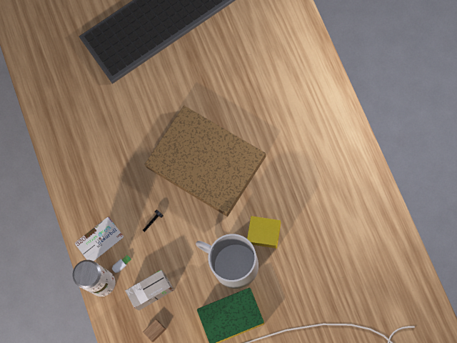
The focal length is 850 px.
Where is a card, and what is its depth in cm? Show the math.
Position in the image: (99, 239)
Opposite edges: (82, 253), (116, 226)
Size in the image = sqrt((116 - 82)^2 + (253 - 226)^2) = 43 px
Real size: about 8.6 cm
Distance = focal length * real size / size in the image = 850 * 8.6 / 43 = 170.0 cm
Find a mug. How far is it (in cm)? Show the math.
Position in the image: (232, 260)
Opposite edges: (220, 238), (248, 284)
Size in the image = sqrt((248 - 220)^2 + (284 - 238)^2) = 54 px
Real size: about 10.5 cm
Distance = focal length * real size / size in the image = 850 * 10.5 / 54 = 165.3 cm
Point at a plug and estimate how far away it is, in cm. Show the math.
Position in the image: (121, 264)
Opposite edges: (113, 271), (128, 257)
Size in the image = sqrt((128 - 113)^2 + (271 - 257)^2) = 21 px
Real size: about 3.9 cm
Distance = focal length * real size / size in the image = 850 * 3.9 / 21 = 157.9 cm
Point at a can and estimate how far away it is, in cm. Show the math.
Position in the image: (93, 278)
Opposite edges: (88, 290), (100, 265)
Size in the image = sqrt((100 - 88)^2 + (290 - 265)^2) = 28 px
Real size: about 5.0 cm
Distance = focal length * real size / size in the image = 850 * 5.0 / 28 = 151.8 cm
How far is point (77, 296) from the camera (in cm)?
234.3
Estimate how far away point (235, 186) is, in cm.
167.7
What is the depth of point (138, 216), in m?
1.707
